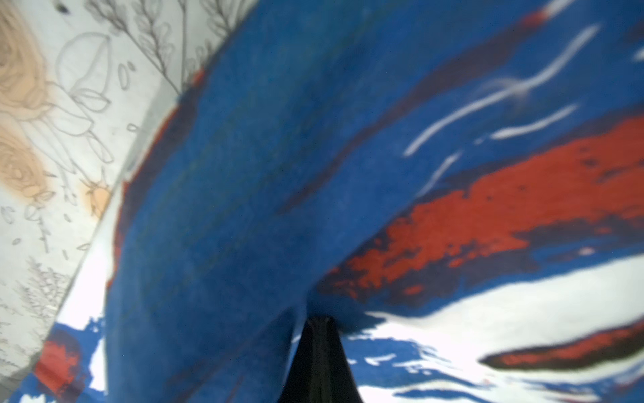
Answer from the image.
finger-to-fabric @ [484, 251] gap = 0.067 metres.
